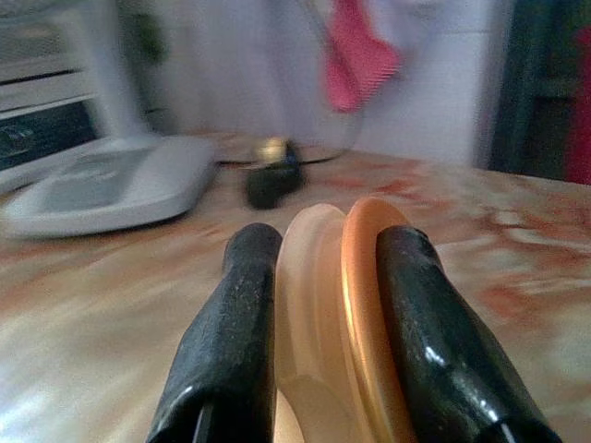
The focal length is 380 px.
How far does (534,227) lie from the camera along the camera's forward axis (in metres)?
0.34

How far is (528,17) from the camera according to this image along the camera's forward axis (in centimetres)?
46.9

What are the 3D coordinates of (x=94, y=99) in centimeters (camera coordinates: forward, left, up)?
(49.2, 26.9, 16.1)

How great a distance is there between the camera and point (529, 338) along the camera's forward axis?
9.18 inches

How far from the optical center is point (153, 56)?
2.586 feet

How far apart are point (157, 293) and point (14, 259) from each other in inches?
8.02

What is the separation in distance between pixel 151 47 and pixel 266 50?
1.077 ft

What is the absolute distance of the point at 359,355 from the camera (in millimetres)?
67

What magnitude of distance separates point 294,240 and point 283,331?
2.6 cm

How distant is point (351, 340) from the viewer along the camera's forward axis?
6.9 centimetres

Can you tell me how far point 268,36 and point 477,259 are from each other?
0.47 metres

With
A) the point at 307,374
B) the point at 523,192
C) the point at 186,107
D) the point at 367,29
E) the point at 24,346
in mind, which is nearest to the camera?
the point at 307,374

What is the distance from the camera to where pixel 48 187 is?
44.2cm

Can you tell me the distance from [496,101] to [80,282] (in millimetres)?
561

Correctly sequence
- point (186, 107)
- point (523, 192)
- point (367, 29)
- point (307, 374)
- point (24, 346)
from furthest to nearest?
point (186, 107), point (367, 29), point (523, 192), point (24, 346), point (307, 374)

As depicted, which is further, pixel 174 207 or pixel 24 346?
pixel 174 207

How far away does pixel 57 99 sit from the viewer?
64.1 cm

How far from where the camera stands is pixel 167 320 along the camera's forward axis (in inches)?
11.10

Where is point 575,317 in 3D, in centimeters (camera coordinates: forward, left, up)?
(24.5, -18.3, -6.3)

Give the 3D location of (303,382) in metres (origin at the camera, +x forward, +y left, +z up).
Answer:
(0.073, -0.001, -0.031)

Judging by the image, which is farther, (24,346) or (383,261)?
(24,346)

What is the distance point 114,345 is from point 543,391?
272mm

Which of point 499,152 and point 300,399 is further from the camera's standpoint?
point 499,152
